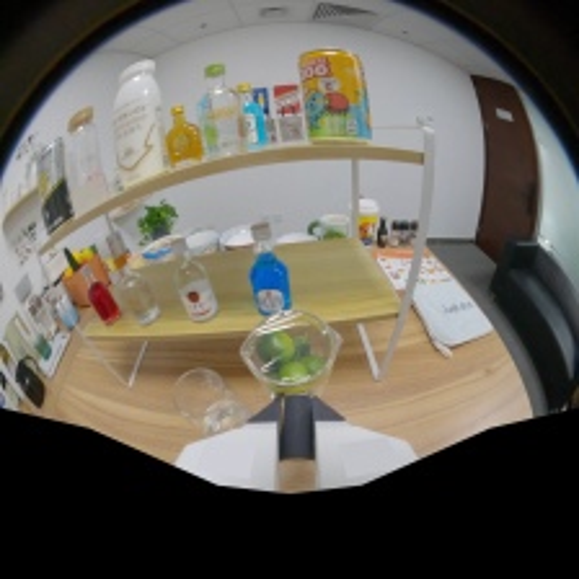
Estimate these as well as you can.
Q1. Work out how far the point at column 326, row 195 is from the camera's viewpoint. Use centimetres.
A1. 189.7 centimetres.

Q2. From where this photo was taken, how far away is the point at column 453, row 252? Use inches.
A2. The camera is 79.1 inches from the point at column 453, row 252.

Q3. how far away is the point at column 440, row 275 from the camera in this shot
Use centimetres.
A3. Close to 53.2 centimetres.

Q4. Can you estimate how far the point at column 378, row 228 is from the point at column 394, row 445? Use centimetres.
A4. Close to 68.1 centimetres.

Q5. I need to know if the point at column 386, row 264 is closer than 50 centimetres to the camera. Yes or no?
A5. no

